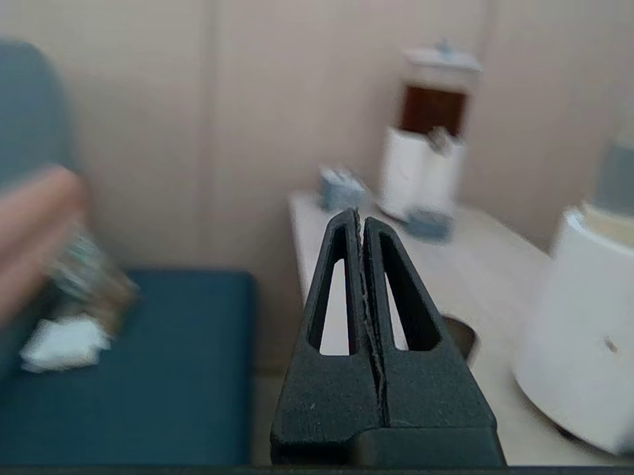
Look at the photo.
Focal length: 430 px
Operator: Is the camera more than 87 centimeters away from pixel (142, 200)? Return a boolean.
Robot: true
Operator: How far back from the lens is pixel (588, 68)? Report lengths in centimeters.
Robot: 147.9 centimeters
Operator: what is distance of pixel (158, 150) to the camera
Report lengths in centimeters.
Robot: 139.8 centimeters
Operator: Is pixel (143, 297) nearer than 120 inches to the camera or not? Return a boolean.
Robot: true
